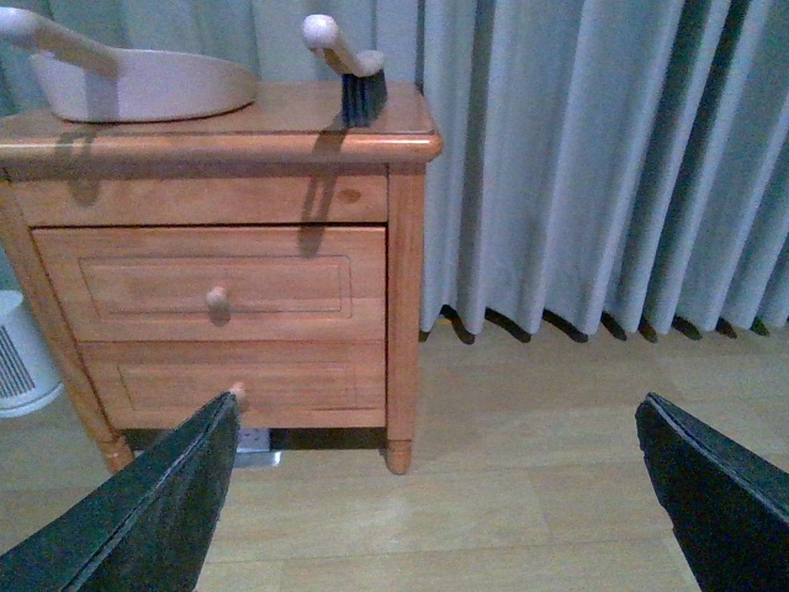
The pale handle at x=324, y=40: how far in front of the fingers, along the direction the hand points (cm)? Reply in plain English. Projected onto the approach axis, the distance from the fingertips to the pale handle at x=324, y=40 comes to 36.8 cm.
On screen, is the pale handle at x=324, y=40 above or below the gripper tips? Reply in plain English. The pale handle at x=324, y=40 appears above the gripper tips in the image.
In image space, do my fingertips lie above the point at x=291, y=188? No.
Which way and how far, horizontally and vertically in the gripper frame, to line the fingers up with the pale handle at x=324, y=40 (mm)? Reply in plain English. Aligning the claw with the pale handle at x=324, y=40 in gripper coordinates takes 65 mm left and 56 mm up.
